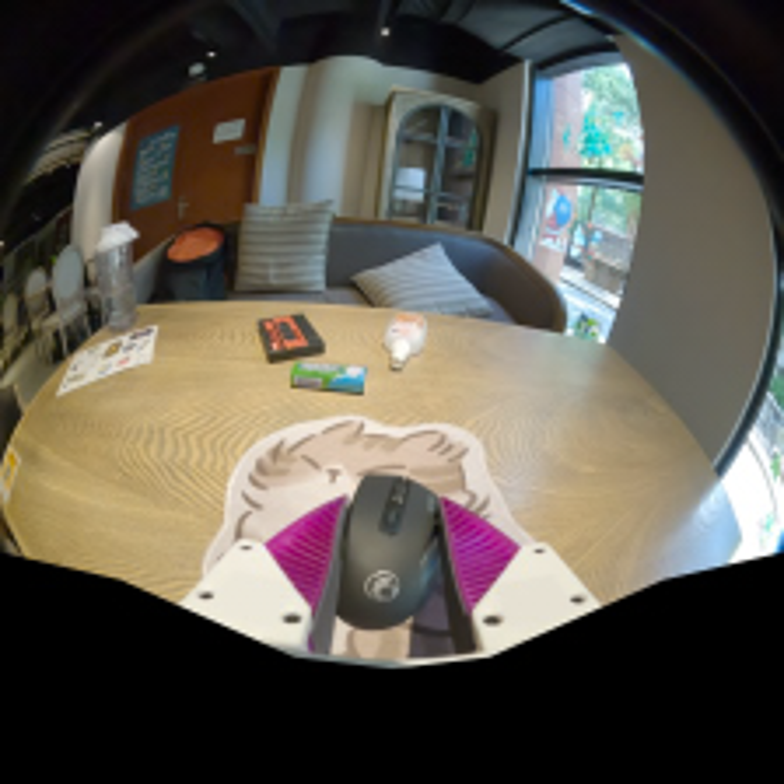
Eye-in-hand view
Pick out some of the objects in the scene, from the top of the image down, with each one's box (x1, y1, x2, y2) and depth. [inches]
- glass door cabinet: [378, 91, 490, 231]; 68.1 in
- striped pillow: [234, 200, 332, 290]; 46.5 in
- gray sofa: [133, 217, 567, 332]; 49.0 in
- black orange bag: [158, 224, 228, 301]; 39.2 in
- striped pillow: [354, 245, 490, 315]; 47.9 in
- white plastic bottle: [385, 312, 427, 371]; 17.1 in
- black orange box: [259, 315, 326, 364]; 16.1 in
- green blue box: [290, 360, 368, 396]; 13.4 in
- cartoon mouse pad: [203, 416, 532, 658]; 9.7 in

